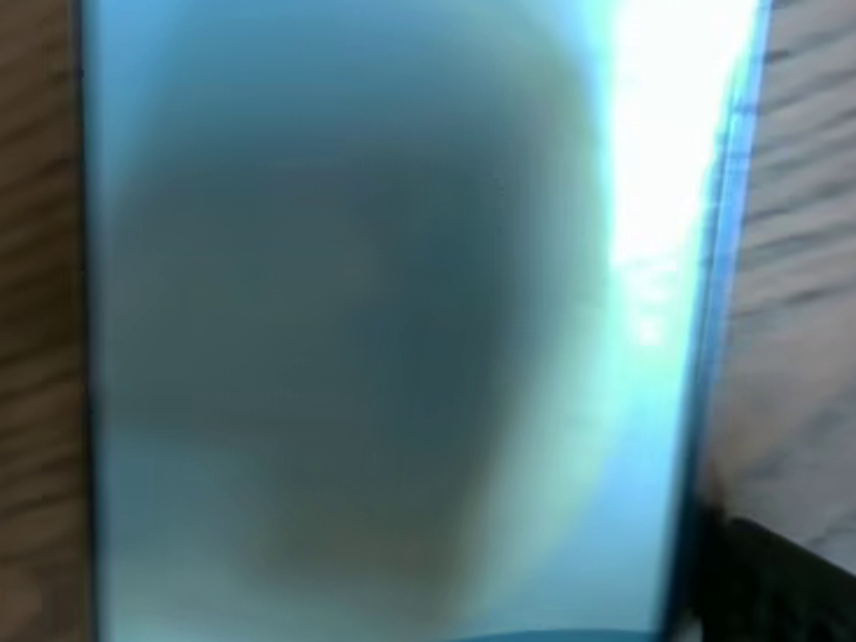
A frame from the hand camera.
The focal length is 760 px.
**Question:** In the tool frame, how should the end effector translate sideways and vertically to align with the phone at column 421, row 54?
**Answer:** Right: 0.9 centimetres / up: 5.8 centimetres

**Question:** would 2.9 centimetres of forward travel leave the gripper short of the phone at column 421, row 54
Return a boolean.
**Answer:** False

